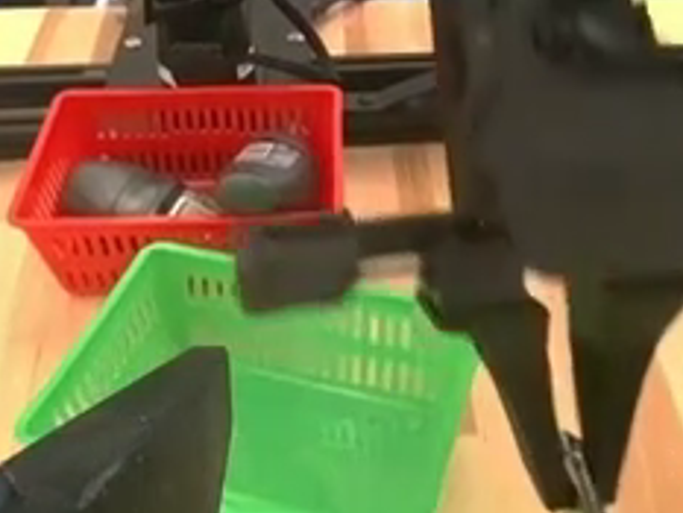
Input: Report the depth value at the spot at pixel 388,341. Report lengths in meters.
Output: Roughly 0.411 m from the viewpoint.
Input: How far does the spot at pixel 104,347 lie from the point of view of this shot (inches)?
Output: About 15.4 in.
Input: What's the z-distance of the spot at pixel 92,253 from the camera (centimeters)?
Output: Its depth is about 45.4 cm.
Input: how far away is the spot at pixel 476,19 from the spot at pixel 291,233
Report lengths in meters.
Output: It's about 0.074 m.
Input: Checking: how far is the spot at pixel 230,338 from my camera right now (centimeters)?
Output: It's roughly 43.7 cm from the lens.
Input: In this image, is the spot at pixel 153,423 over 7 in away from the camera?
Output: Nope
